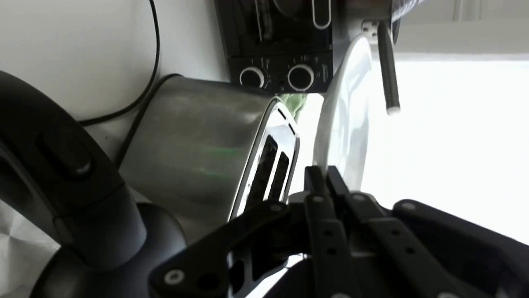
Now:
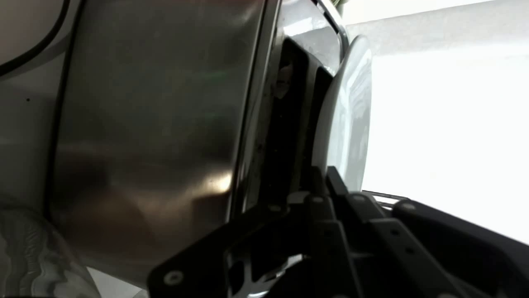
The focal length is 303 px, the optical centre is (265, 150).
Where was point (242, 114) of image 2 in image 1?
[241, 170]
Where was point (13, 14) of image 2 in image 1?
[117, 90]
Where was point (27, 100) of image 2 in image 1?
[105, 138]
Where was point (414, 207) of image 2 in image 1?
on the gripper
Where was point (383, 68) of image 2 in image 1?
hidden
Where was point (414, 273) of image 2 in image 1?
on the gripper
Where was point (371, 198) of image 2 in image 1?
on the gripper
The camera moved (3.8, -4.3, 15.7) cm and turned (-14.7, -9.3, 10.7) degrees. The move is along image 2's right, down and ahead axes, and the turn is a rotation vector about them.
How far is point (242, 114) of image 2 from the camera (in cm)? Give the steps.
In image 1: (241, 170)
Lens distortion: small
With the camera's turn undone = (241, 170) rotated by (14.7, 9.3, -10.7) degrees = (287, 91)
Shift in x = 287 - 242 = 45 px
Pixels from centre = 287 - 265 = 22 px
Depth = (focal length * move right - pixels from centre * move ahead) / shift = (303 * 3.8 - 22 * 15.7) / 45 = (1151.4 - 345.4) / 45 = 806 / 45 = 17.9 cm
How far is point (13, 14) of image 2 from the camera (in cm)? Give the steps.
In image 1: (117, 90)
Lens distortion: small
With the camera's turn undone = (117, 90) rotated by (14.7, 9.3, -10.7) degrees = (150, 36)
Shift in x = 150 - 13 = 137 px
Pixels from centre = 150 - 265 = -115 px
Depth = (focal length * move right - pixels from centre * move ahead) / shift = (303 * 3.8 - (-115) * 15.7) / 137 = (1151.4 - (-1805.5)) / 137 = 2956.9 / 137 = 21.6 cm
